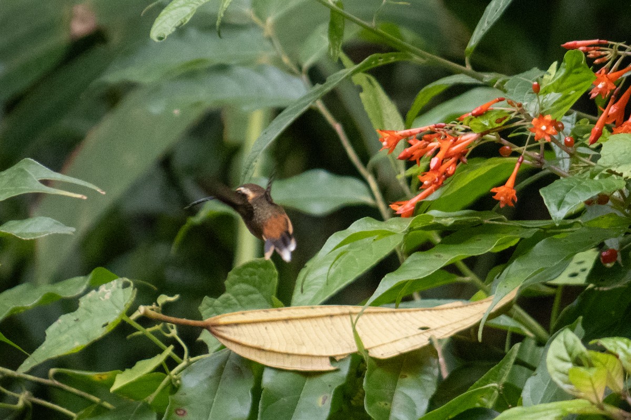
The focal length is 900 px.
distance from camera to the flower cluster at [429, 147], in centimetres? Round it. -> Around 62 cm.
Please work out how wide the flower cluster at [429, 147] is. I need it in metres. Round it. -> I'd put it at 0.06 m.
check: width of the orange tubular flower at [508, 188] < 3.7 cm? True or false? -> True
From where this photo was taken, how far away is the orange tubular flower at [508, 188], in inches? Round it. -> Around 24 in.
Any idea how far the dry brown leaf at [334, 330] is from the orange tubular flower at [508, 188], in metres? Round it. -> They're about 0.15 m apart.
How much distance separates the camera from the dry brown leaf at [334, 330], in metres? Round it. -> Somewhere near 0.61 m.
